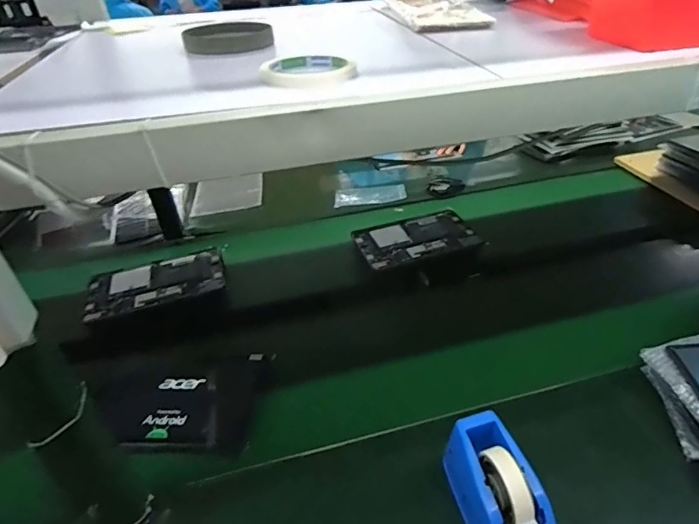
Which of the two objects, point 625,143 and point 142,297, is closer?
point 142,297

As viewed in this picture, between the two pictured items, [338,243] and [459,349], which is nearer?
[459,349]

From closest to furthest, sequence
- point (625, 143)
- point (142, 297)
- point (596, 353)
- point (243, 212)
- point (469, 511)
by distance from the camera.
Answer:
point (469, 511) < point (596, 353) < point (142, 297) < point (243, 212) < point (625, 143)

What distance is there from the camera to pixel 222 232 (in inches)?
46.56

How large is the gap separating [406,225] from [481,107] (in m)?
0.670

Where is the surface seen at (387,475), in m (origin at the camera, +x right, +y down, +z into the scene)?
(0.051, 0.279, 0.621)

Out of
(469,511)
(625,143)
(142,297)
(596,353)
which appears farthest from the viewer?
(625,143)

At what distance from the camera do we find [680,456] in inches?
23.48

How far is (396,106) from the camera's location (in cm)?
41.6

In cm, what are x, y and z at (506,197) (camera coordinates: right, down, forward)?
(40.6, -16.6, 119.9)

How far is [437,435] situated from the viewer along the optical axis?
0.649 metres

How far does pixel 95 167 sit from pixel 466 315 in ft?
2.253

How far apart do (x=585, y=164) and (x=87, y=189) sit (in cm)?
130.0

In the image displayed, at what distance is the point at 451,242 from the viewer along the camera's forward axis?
1009 mm

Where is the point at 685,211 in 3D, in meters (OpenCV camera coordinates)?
(0.807, -0.122, 1.079)

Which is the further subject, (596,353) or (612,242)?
(612,242)

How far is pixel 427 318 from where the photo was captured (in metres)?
0.913

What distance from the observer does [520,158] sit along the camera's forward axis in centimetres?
139.9

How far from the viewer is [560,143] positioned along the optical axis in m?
1.352

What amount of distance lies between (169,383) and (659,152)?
52.15 inches

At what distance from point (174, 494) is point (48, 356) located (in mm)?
426

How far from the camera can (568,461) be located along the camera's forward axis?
0.625 metres

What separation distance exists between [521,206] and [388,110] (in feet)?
2.782
